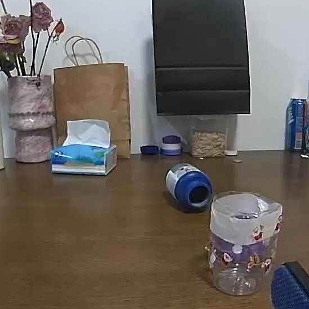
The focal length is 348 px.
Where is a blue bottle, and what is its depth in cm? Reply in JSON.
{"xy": [187, 187], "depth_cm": 55.3}
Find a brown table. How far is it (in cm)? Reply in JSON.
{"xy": [68, 254], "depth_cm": 43.2}
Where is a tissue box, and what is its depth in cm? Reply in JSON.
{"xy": [83, 153], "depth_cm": 81.2}
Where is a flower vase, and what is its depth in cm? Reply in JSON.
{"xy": [27, 114], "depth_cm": 91.9}
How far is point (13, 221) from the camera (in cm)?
54.3
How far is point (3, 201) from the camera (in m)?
0.640
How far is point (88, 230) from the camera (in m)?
0.509
